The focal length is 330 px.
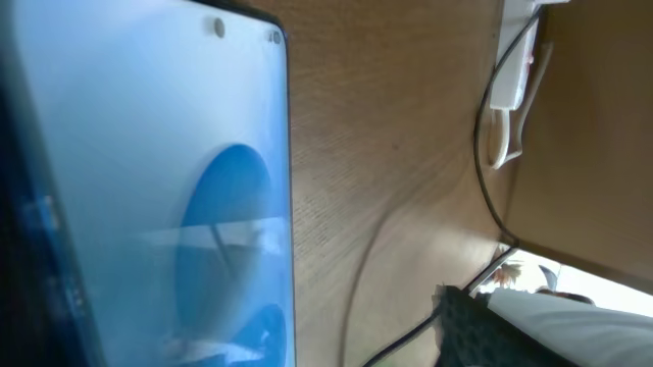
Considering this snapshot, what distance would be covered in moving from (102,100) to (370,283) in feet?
0.569

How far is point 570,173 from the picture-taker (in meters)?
0.678

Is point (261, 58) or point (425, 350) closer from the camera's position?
point (261, 58)

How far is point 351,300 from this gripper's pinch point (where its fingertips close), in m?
0.097

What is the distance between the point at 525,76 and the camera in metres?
0.361

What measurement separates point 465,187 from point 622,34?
0.485 m

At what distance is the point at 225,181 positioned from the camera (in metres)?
0.094

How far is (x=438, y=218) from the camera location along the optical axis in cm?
29.5

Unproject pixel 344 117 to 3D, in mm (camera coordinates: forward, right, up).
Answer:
(141, 7, 28)

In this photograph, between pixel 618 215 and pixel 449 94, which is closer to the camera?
pixel 449 94

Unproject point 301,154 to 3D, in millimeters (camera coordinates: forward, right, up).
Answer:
(124, -10, 11)

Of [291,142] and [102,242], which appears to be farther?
[291,142]

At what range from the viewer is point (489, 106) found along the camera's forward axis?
1.192 feet

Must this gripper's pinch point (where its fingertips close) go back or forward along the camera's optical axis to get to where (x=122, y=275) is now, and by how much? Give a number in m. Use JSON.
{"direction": "back", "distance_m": 0.022}

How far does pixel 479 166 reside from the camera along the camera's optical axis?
391 mm

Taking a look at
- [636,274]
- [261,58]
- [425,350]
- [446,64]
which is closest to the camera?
[261,58]

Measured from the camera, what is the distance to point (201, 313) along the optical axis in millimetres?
94

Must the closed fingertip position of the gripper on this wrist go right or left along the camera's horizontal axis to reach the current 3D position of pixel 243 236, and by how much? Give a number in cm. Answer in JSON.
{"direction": "left", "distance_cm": 2.5}

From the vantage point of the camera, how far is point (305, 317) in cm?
15.0

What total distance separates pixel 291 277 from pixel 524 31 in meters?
0.329

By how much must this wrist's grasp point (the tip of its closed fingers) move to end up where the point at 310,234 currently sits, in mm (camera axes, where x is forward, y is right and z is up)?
(44, -6, 12)

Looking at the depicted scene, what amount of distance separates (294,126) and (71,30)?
0.068m

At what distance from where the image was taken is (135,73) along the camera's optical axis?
0.224 ft

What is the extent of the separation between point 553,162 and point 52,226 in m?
0.823

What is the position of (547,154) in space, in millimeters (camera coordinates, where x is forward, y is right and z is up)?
(694, 465, 63)

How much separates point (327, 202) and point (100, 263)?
89mm

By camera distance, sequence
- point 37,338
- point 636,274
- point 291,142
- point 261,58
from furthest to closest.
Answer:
point 636,274, point 291,142, point 261,58, point 37,338
